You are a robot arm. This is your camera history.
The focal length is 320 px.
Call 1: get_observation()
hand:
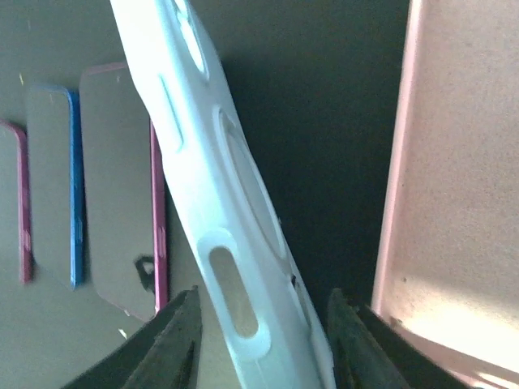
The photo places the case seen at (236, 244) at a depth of 3.2 in.
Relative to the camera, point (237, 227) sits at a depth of 3.3 in.
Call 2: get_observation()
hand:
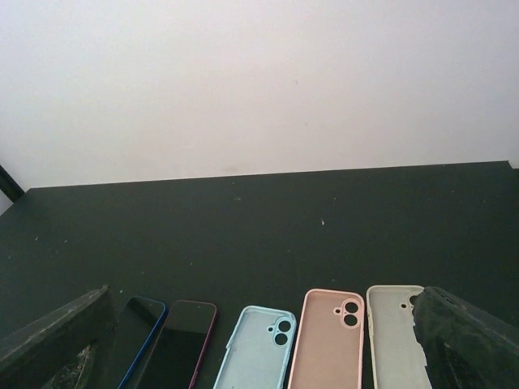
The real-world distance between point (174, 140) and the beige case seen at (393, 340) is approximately 20.8 in.
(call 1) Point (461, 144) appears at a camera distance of 3.7 in.
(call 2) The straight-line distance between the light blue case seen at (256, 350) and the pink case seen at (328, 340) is 3.5 in.
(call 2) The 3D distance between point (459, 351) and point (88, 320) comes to 3.6 in.
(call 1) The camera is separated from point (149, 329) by 2.6 in.
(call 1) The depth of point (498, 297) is 3.6 in.
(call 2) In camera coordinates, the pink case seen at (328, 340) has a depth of 14.9 in.
